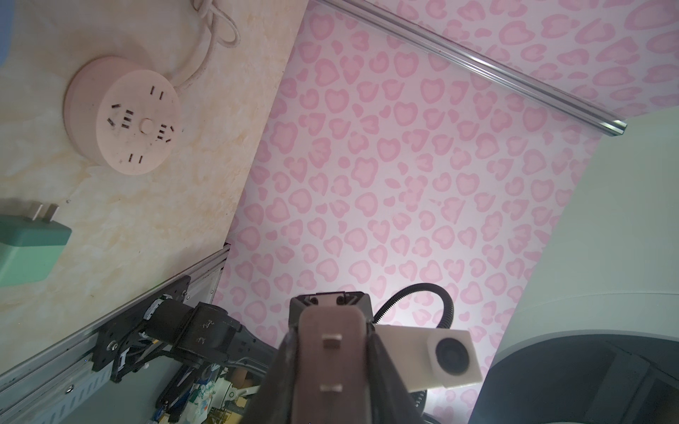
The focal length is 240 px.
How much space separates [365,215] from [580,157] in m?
0.68

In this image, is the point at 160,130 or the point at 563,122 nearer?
the point at 160,130

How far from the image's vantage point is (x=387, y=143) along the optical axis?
719 millimetres

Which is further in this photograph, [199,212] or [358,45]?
[358,45]

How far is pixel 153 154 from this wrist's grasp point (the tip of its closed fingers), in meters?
0.28

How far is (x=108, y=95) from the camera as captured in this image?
195 mm

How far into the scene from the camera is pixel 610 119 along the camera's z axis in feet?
2.20

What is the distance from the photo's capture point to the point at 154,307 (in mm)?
404

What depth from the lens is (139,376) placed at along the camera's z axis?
0.47 metres

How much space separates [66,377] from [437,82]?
93.7 cm

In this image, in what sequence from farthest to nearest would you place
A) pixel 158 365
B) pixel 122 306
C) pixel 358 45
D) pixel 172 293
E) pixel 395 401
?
pixel 358 45
pixel 158 365
pixel 172 293
pixel 122 306
pixel 395 401

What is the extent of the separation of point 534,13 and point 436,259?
1.986ft

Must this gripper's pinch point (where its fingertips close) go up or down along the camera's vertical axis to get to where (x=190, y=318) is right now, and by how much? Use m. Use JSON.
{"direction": "down", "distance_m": 0.119}

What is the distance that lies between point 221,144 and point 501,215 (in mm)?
815

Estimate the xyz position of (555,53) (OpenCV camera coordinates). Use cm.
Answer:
(54.1, -35.5, 56.8)

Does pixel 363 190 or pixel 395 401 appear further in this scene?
pixel 363 190

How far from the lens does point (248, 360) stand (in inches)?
16.47

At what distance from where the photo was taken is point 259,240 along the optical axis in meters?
0.75

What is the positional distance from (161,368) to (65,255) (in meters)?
0.46

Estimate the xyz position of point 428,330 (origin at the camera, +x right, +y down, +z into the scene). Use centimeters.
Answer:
(7.7, 8.7, 18.5)

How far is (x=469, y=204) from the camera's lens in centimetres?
74.2

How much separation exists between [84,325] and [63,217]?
0.518ft

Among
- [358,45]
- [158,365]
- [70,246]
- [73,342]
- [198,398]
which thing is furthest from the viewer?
[198,398]

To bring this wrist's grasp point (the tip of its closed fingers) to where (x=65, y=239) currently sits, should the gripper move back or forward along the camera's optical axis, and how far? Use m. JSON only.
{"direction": "forward", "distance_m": 0.114}

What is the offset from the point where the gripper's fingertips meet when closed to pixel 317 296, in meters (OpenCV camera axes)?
(-0.010, 0.016, 0.106)

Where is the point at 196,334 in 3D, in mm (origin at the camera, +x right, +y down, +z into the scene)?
(-218, 187, 387)

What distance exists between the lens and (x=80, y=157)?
0.724 ft
